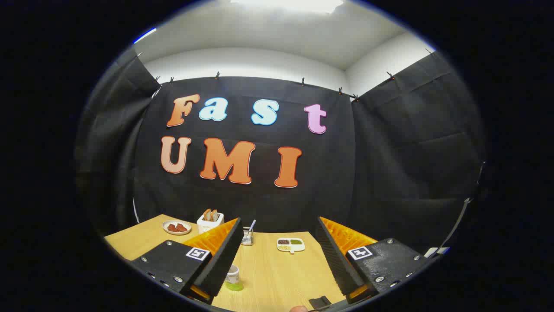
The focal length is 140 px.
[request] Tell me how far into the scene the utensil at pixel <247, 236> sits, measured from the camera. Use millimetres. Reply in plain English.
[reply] The camera sees the utensil at pixel <247, 236> at a depth of 672 millimetres.
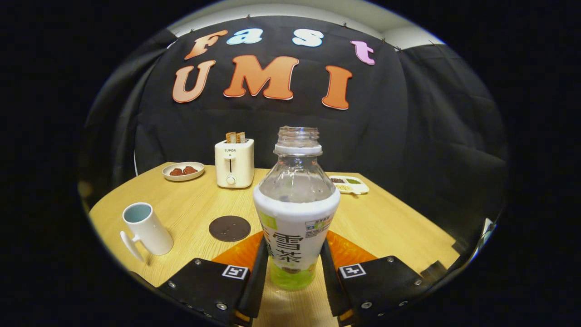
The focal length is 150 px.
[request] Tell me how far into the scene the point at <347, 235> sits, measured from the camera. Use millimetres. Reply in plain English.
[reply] The camera sees the point at <347, 235> at a depth of 281 millimetres.
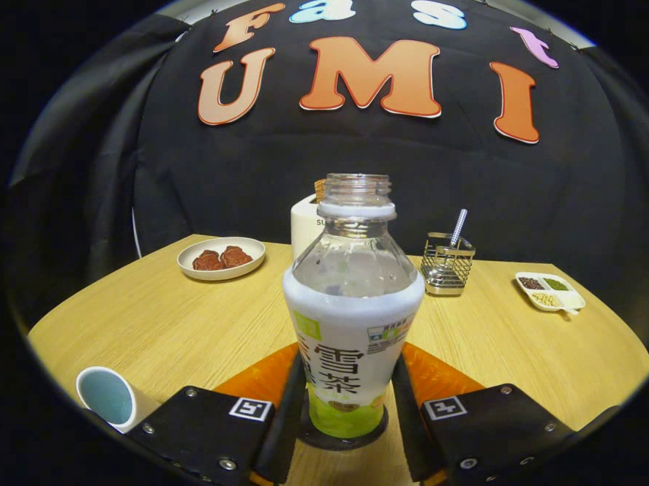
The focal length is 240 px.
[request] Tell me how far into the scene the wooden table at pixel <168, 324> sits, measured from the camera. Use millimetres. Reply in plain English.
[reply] The camera sees the wooden table at pixel <168, 324> at a depth of 302 millimetres.
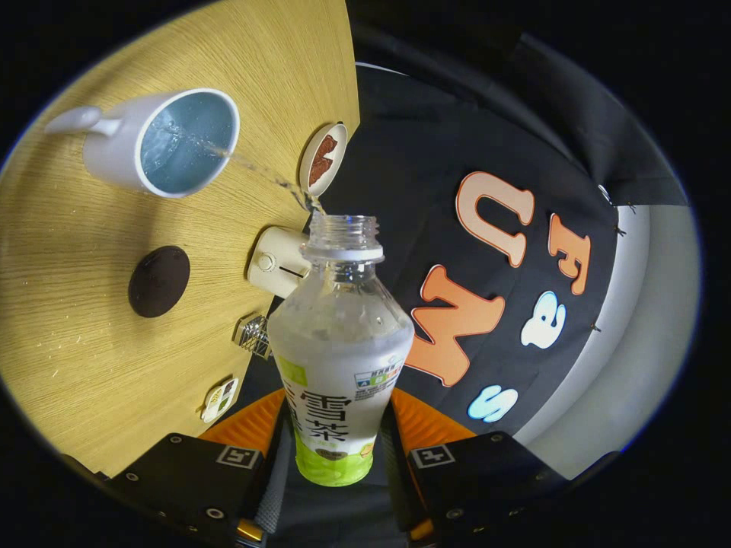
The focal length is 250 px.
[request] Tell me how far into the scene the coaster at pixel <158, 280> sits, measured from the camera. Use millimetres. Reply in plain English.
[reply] The camera sees the coaster at pixel <158, 280> at a depth of 224 millimetres.
